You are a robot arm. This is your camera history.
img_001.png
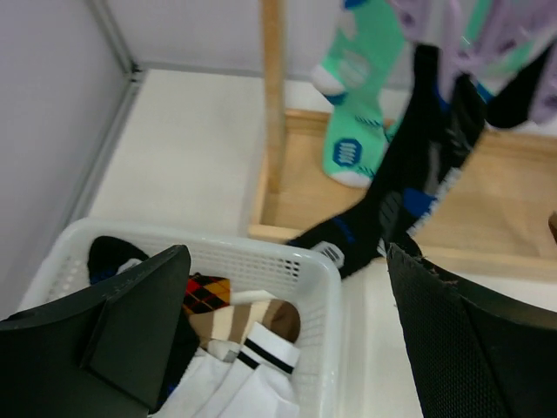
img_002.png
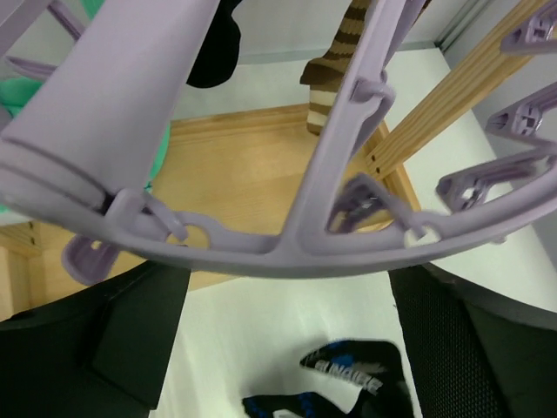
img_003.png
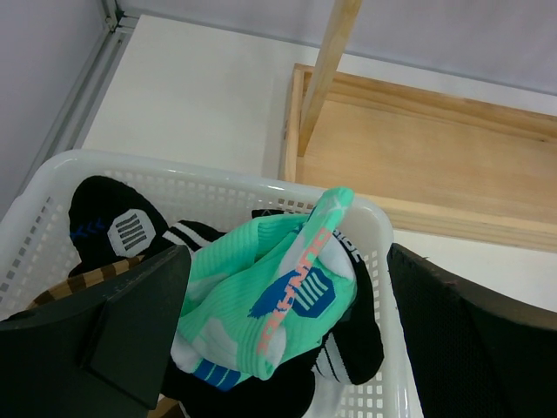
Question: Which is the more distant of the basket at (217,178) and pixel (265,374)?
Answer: basket at (217,178)

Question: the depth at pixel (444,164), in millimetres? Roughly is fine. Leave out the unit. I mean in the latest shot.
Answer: 538

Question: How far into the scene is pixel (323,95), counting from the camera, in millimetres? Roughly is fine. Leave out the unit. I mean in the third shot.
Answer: 397

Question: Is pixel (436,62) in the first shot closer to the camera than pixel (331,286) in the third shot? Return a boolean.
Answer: True

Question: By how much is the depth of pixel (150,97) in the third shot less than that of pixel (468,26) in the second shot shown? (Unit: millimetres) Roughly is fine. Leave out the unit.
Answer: 205

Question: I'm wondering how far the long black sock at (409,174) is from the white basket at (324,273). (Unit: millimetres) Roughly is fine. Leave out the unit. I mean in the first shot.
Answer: 172

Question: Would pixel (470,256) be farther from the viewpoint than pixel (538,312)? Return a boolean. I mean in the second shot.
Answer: True

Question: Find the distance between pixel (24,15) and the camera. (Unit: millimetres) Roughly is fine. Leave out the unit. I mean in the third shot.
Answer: 423

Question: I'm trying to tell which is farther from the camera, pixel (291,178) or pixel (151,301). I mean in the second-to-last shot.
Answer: pixel (291,178)

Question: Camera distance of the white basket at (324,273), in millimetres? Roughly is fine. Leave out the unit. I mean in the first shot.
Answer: 399

